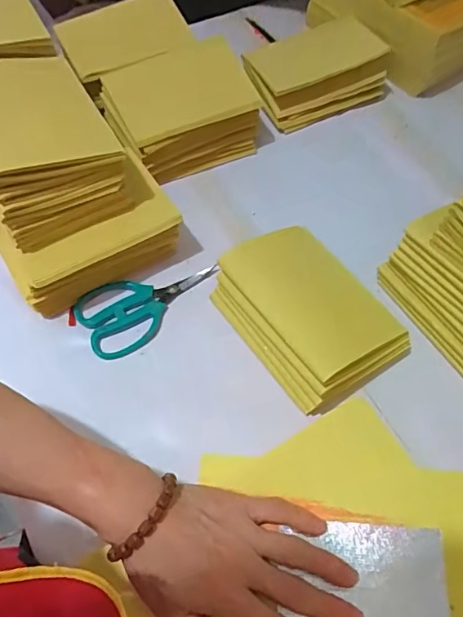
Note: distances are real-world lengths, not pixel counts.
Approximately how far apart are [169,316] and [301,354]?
15.3 centimetres

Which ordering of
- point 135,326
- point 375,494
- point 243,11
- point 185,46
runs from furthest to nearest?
point 243,11 > point 185,46 > point 135,326 > point 375,494

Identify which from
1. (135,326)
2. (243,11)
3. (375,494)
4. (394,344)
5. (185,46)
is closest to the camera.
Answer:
(375,494)

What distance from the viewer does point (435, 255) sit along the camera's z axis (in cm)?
45.7

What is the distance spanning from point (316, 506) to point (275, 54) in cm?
58.8

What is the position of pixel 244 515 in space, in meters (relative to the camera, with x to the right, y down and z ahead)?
(0.009, 0.136, 0.317)

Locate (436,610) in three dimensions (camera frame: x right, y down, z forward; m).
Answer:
(0.128, 0.188, 0.301)

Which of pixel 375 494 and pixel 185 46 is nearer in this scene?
pixel 375 494

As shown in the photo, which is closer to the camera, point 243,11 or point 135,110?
point 135,110

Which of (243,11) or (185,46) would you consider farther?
(243,11)

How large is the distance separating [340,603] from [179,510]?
115 mm

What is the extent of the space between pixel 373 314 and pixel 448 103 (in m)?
0.41

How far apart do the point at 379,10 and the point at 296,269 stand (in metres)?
0.45

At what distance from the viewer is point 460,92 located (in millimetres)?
712

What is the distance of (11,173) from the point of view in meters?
0.40

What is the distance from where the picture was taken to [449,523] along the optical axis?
0.32 metres

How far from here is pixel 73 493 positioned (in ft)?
0.95

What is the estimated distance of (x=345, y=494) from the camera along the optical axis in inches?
13.21

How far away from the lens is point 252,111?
0.60m

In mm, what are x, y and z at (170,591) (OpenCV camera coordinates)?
(-36, 166, 281)

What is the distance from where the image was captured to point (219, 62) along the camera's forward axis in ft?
2.15

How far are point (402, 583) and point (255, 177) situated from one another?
0.47 m

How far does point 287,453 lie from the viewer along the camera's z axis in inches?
13.81
